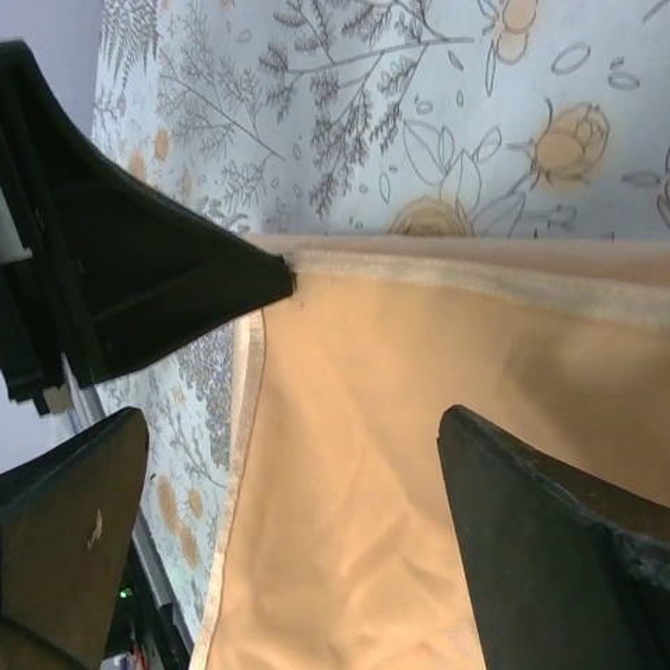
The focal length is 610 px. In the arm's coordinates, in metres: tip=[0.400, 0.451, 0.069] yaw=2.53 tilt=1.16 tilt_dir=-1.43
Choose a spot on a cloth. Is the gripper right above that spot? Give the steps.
Cloth: pixel (617, 119)
Where the gripper would land: (442, 390)
Gap right in the image ≈ 0.044 m
Gap up in the image ≈ 0.070 m
Image right, in the arm's axes = (cos(yaw), sin(yaw)) = (cos(2.53), sin(2.53)) = (-0.819, 0.574)
Image up, in the arm's axes = (-sin(yaw), cos(yaw)) = (-0.574, -0.819)
Move = gap right × image right + gap up × image up = 0.044 × (-0.819, 0.574) + 0.070 × (-0.574, -0.819) = (-0.076, -0.032) m
Goal = tip + move = (0.400, 0.451) + (-0.076, -0.032) = (0.324, 0.419) m
Length of the move = √((-0.076)² + (-0.032)²) = 0.082 m
Lined up (within 0.02 m)? 0.082 ≥ 0.02, so no
